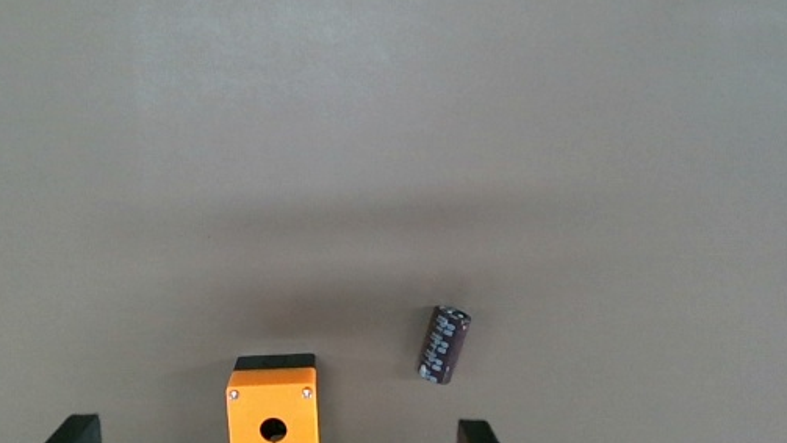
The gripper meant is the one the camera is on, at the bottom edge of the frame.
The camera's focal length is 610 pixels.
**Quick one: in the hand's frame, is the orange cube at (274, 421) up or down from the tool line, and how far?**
down 15.8 cm

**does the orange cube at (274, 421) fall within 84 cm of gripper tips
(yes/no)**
yes

